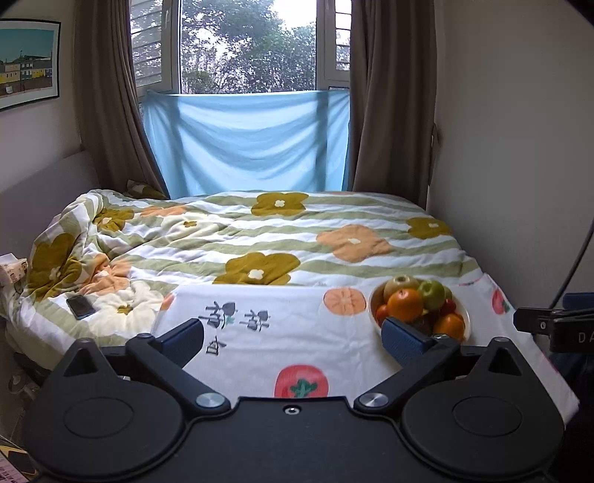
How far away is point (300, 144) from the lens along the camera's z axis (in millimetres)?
1630

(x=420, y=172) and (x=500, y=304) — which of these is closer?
(x=500, y=304)

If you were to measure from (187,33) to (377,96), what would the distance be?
4.028 feet

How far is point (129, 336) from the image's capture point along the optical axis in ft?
2.120

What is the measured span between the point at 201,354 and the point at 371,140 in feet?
4.784

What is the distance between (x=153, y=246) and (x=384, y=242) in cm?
95.3

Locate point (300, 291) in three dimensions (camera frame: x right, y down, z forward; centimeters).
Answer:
(1.6, 6.7, 54.9)

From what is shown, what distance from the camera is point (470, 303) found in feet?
1.626

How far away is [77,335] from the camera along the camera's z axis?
2.026 feet

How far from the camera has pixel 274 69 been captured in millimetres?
1380

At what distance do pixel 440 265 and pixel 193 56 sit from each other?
1.751 m

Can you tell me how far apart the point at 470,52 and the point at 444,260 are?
1.044m

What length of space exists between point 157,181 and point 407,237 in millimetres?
1537

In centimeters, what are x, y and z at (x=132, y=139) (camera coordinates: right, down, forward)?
(-100.0, -74.5, 140.9)

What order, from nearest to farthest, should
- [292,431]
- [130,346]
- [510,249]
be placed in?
[292,431] → [130,346] → [510,249]

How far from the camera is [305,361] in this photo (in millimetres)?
405

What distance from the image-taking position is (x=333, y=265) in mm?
935

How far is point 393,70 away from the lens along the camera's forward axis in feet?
3.906

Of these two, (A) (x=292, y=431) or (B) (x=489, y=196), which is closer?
(A) (x=292, y=431)

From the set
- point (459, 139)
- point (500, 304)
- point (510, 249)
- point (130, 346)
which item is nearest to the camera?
point (130, 346)

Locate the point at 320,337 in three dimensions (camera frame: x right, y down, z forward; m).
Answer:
(0.048, 0.133, 0.447)

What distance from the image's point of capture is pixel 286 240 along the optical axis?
108.1 centimetres

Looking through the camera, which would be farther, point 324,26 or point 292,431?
point 324,26
